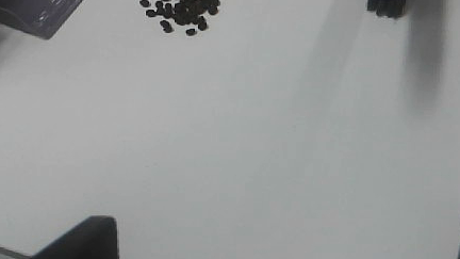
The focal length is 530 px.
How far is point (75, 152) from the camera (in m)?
0.42
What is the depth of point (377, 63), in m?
0.47
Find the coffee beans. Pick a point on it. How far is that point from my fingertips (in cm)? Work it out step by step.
Where the fingertips would meet: at (288, 253), depth ~ 12.0 cm
Coffee beans: at (181, 7), depth ~ 52.5 cm
Forward = object depth - fingertip depth = 52.5 - 12.0 = 40.5 cm
Right of the fingertips ~ -10.5 cm
Down from the fingertips ~ -13.6 cm
Distance = sqrt(forward**2 + right**2 + down**2) = sqrt(40.5**2 + (-10.5)**2 + (-13.6)**2) = 44.0 cm
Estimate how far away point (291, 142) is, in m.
0.42
